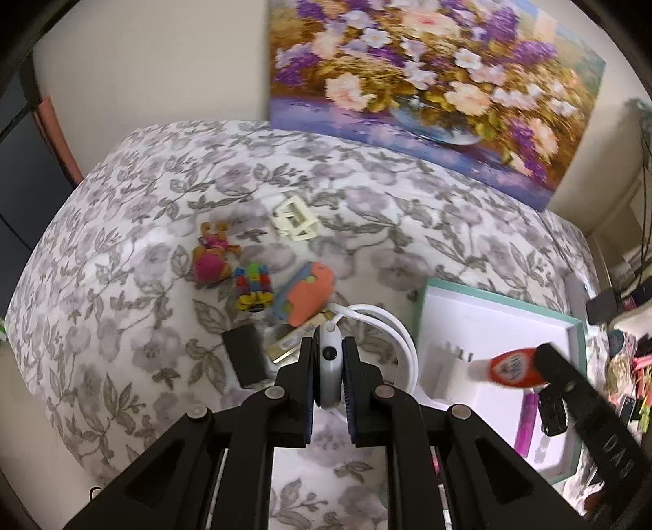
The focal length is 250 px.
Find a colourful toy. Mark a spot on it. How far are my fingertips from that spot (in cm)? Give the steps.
Where the fingertips would meet: at (324, 345), depth ~ 13.1 cm
Colourful toy: at (302, 299), depth ~ 24.1 cm
Ahead = object depth - fingertip depth = 24.1 - 13.1 = 11.0 cm
Right of the fingertips ~ -2.2 cm
Down from the fingertips ~ -1.6 cm
Straight-line distance = sqrt(ahead**2 + right**2 + down**2) = sqrt(11.0**2 + (-2.2)**2 + (-1.6)**2) = 11.3 cm
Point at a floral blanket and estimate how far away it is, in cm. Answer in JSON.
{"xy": [114, 332], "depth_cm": 22.7}
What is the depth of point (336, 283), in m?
0.272
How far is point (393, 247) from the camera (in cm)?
29.6
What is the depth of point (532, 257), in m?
0.299
